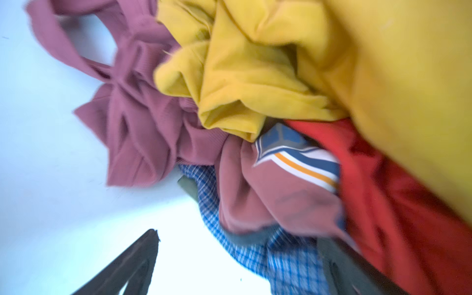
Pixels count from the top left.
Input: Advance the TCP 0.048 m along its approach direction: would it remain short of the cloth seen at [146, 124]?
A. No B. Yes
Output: B. Yes
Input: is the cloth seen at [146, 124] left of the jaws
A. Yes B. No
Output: A. Yes
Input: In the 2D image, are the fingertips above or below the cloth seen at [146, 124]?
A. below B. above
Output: A. below
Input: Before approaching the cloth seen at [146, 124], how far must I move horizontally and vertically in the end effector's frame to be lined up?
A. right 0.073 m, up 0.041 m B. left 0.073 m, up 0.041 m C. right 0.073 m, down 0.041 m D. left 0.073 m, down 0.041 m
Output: B. left 0.073 m, up 0.041 m
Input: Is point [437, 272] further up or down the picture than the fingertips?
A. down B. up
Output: A. down
